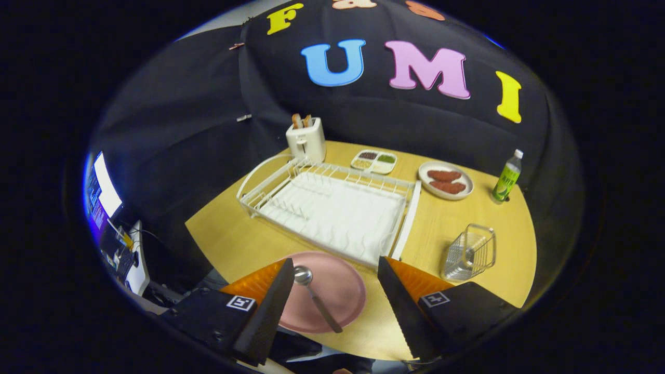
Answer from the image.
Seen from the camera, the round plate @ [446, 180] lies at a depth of 47.6cm.
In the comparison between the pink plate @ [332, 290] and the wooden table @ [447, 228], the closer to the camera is the pink plate.
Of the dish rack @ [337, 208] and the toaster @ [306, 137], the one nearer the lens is the dish rack.
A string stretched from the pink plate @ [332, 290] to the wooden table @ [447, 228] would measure 31.0cm.
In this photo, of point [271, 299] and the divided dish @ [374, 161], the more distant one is the divided dish @ [374, 161].
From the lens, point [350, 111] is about 71.0cm away.
